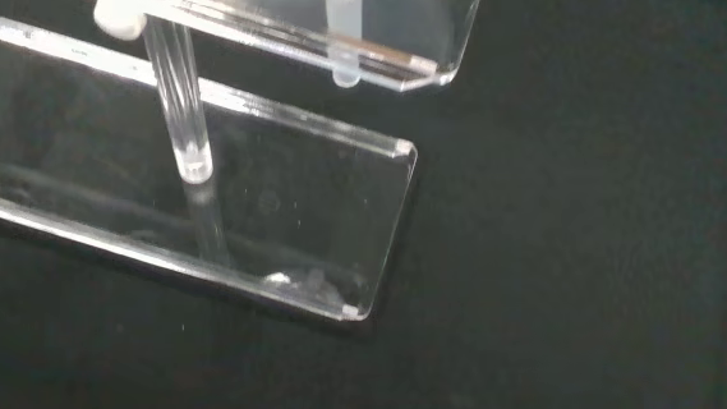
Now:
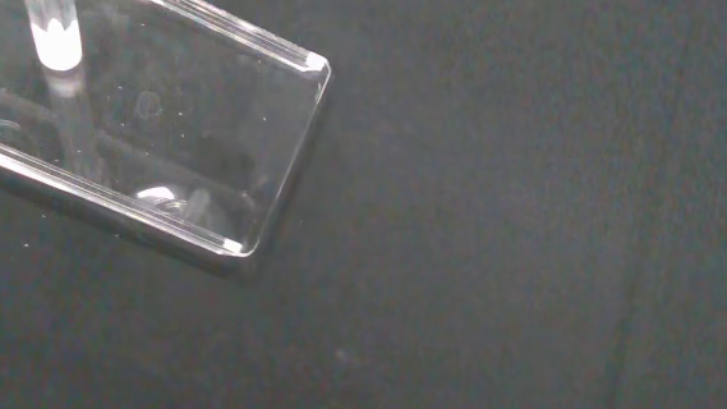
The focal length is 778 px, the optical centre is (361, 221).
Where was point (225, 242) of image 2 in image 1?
[343, 308]
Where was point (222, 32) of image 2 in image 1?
[323, 134]
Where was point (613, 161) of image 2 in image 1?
[689, 200]
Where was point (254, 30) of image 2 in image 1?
[349, 128]
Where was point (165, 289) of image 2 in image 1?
[298, 353]
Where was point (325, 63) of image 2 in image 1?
[411, 147]
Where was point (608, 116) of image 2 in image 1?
[678, 161]
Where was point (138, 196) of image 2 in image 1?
[265, 278]
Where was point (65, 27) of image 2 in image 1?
[200, 148]
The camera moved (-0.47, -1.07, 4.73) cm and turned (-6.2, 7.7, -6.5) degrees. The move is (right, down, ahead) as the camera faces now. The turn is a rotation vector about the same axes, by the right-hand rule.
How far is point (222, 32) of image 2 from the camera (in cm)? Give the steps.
Match in image 1: (323, 134)
Lens distortion: small
With the camera's turn undone = (323, 134) rotated by (6.2, -7.7, 6.5) degrees = (231, 35)
Shift in x = 231 - 222 = 9 px, too small to triangulate
Depth by eye: about 33.3 cm
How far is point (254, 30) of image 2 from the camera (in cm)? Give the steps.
Match in image 1: (349, 128)
Lens distortion: small
With the camera's turn undone = (349, 128) rotated by (6.2, -7.7, 6.5) degrees = (258, 33)
Shift in x = 258 - 254 = 4 px, too small to triangulate
Depth by eye: about 33.8 cm
